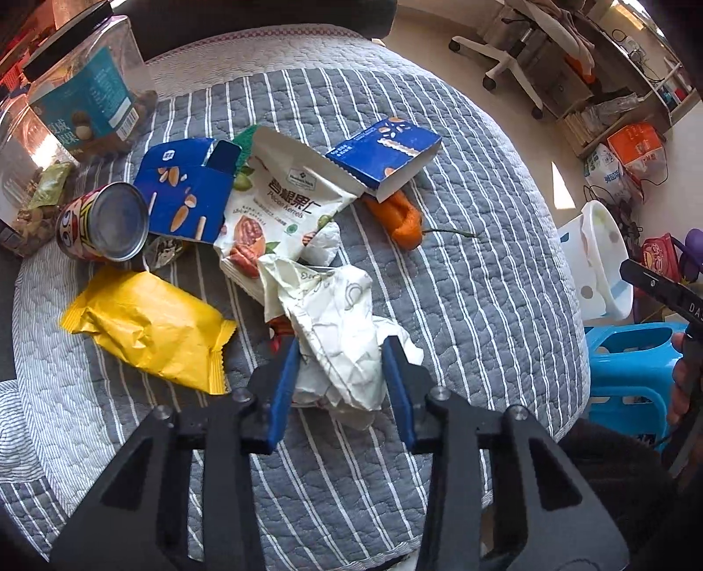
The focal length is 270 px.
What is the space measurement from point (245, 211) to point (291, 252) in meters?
0.047

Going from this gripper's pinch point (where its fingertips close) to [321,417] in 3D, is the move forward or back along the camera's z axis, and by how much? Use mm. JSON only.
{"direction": "forward", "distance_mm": 37}

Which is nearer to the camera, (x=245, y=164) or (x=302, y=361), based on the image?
(x=302, y=361)

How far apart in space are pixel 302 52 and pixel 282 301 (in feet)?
1.056

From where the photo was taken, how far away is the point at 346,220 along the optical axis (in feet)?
0.696

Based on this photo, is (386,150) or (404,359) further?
(386,150)

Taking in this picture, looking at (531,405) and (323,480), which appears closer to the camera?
(323,480)

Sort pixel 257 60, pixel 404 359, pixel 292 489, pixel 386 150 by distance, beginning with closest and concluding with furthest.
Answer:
1. pixel 404 359
2. pixel 292 489
3. pixel 386 150
4. pixel 257 60

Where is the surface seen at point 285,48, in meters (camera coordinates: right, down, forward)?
(-0.069, -0.296, 0.252)

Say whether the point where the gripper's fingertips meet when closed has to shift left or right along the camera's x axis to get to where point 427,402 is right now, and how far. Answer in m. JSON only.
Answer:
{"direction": "right", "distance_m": 0.028}

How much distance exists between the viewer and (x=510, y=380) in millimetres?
201

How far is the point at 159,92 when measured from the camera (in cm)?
20.7

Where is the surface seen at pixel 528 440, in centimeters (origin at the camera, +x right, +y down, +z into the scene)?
(5.4, 4.7, 5.2)

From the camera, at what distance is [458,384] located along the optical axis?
0.623 feet

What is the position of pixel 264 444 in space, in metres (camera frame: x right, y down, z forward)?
(-0.021, 0.048, 0.064)

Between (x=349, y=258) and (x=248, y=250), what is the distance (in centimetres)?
7.8

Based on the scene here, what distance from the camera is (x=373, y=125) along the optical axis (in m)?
0.216

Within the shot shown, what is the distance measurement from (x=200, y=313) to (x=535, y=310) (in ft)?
0.984

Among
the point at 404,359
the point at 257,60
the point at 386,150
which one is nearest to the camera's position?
the point at 404,359

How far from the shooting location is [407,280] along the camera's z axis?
0.207m

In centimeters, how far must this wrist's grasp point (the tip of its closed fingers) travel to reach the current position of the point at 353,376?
2.5

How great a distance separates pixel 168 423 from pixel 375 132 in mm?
239

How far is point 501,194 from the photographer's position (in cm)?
25.7

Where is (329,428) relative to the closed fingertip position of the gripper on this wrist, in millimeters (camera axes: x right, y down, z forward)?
(-6, 70, 36)

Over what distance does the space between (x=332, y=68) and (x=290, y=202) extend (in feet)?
0.706

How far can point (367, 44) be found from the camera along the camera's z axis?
28.9 centimetres

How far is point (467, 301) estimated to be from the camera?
0.697ft
